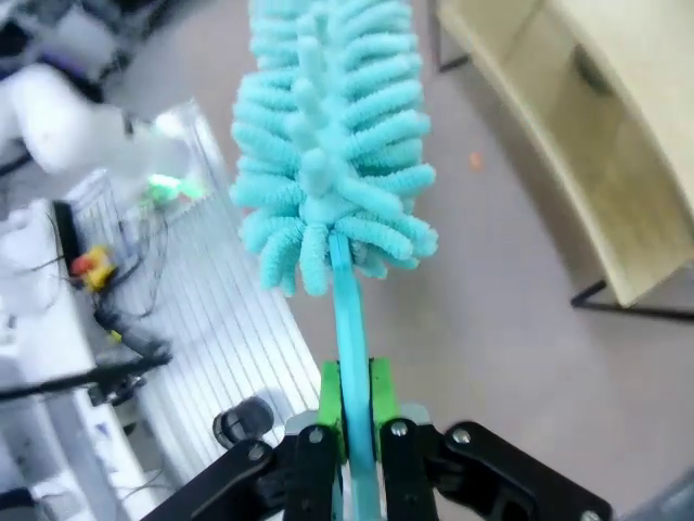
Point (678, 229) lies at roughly 0.309 m from the camera.
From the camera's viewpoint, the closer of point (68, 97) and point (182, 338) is point (68, 97).
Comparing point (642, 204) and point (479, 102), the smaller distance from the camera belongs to point (642, 204).
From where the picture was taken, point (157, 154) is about 0.686 m away.
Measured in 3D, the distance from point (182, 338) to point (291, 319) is 0.255 m.
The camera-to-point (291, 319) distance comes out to 0.717 m.
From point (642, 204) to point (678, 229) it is 0.054 m.
